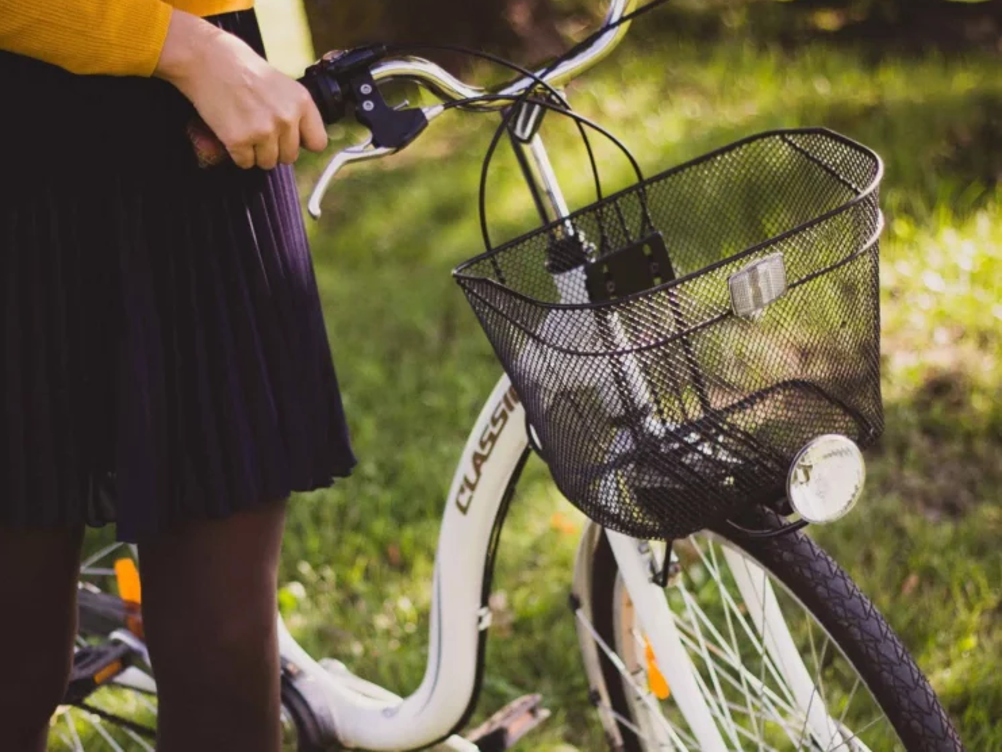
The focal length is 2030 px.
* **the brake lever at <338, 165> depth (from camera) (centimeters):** 155.4
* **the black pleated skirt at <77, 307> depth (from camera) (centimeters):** 162.4
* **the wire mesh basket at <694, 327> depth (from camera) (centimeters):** 149.3
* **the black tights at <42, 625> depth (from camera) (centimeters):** 171.2
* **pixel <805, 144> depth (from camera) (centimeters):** 169.9
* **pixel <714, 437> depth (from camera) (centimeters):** 155.5
